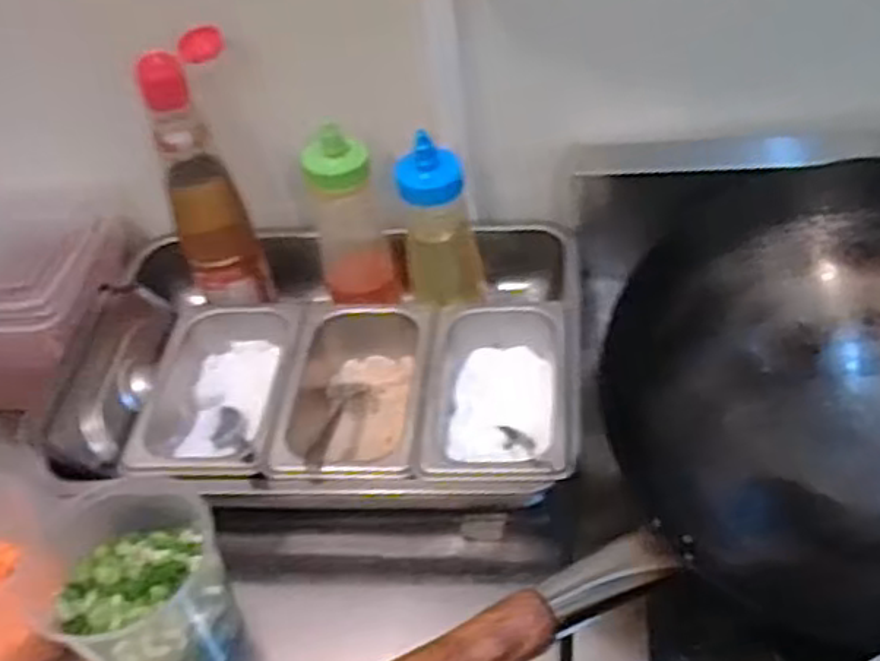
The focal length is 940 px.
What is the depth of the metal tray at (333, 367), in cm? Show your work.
Edge pixels: (52, 394), (579, 394)
Real size: about 41.4 cm
Apparent size = 579 - 52 = 527 px
Distance = focal length * real size / apparent size = 940 * 41.4 / 527 = 73.8 cm
